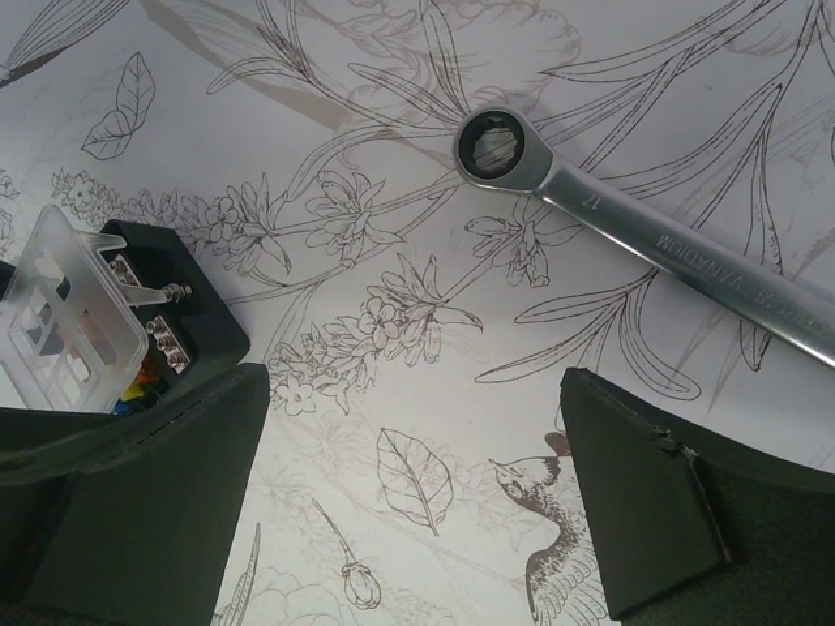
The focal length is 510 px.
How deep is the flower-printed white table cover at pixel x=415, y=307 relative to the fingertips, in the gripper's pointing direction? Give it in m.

0.062

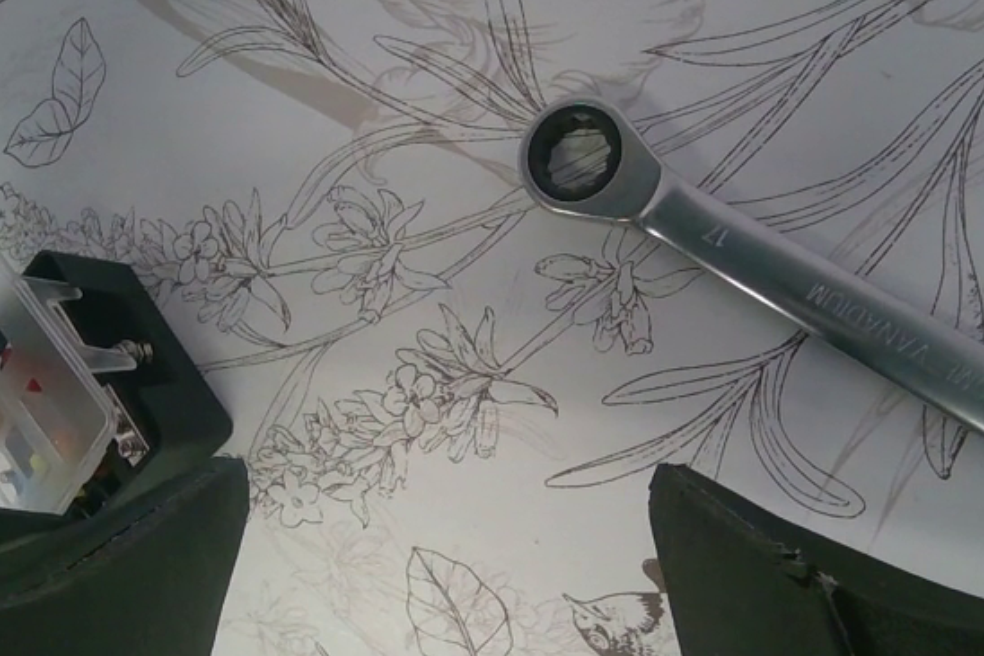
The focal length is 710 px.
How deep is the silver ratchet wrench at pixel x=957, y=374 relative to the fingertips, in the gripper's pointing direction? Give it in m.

0.026

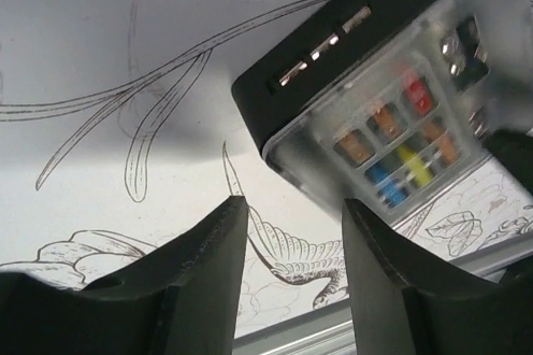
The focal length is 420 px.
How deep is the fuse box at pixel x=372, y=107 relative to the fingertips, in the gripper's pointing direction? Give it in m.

0.008

